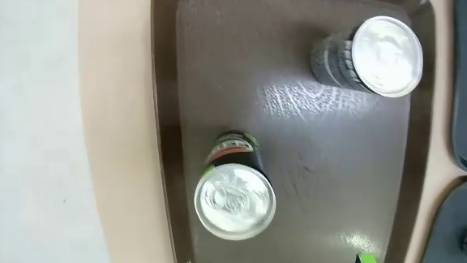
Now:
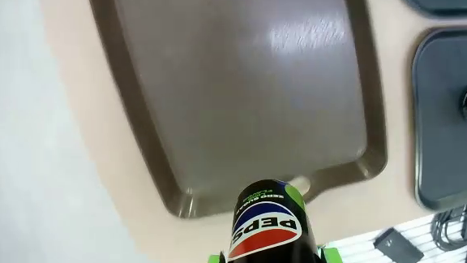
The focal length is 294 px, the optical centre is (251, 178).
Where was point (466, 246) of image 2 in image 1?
out of view
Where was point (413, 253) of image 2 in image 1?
out of view
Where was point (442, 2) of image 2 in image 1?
out of view
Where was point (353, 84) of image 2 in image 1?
[389, 217]
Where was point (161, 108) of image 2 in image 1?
hidden
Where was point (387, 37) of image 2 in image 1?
[429, 180]
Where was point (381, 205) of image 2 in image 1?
out of view
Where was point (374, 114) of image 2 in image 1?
[398, 245]
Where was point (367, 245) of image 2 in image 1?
out of view
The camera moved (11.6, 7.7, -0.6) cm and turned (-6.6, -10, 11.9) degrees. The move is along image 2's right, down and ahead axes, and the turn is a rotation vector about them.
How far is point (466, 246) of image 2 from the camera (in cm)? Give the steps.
Match in image 1: out of view, so can't triangulate
Depth by eye ≈ 64.5 cm
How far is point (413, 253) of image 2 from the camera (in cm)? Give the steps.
Match in image 1: out of view, so can't triangulate
Depth by eye ≈ 62.3 cm
